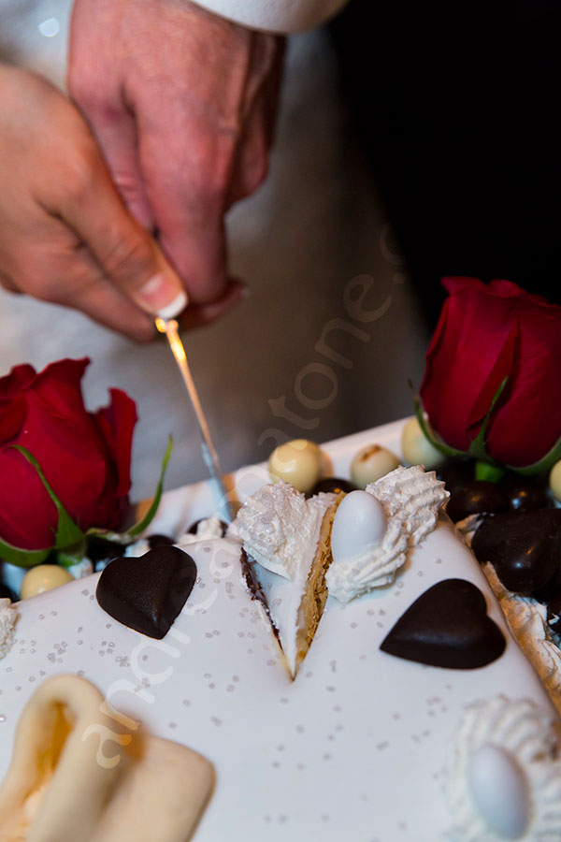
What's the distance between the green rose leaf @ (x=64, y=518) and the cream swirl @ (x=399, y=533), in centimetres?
14.1
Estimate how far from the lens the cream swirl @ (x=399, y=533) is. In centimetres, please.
35.4
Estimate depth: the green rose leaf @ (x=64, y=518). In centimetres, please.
43.1
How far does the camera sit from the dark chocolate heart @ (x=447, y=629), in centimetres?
33.1
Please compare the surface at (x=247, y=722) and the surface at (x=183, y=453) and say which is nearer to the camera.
surface at (x=247, y=722)
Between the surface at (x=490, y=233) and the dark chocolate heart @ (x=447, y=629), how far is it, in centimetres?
32.5
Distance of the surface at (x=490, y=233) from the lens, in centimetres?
60.8
